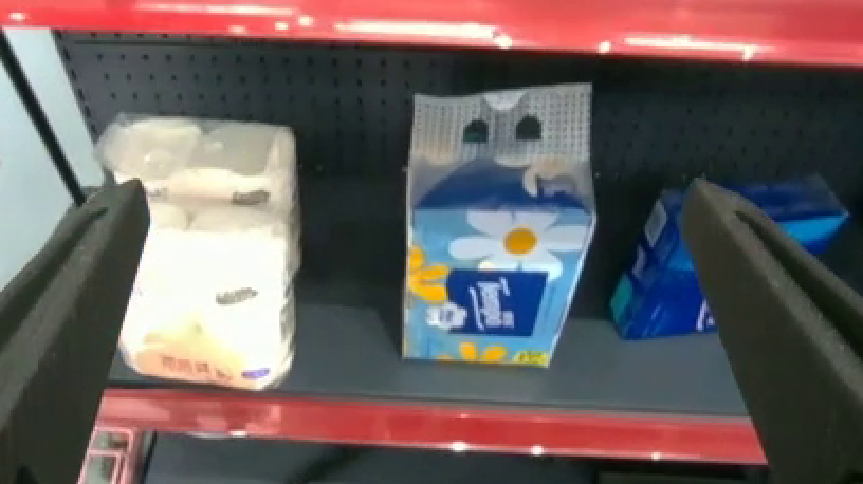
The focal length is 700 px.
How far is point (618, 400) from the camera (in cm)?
61.5
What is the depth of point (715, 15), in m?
0.310
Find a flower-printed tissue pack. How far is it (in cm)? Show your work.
Location: (498, 165)
Opposite edges: (409, 220), (593, 226)
Size in the image = sqrt((593 - 409)^2 + (226 - 220)^2) = 184 px
Physical size ≈ 13.2 cm
Depth = focal length * physical size / size in the image = 700 * 13.2 / 184 = 50.2 cm
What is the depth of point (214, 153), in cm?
60.0
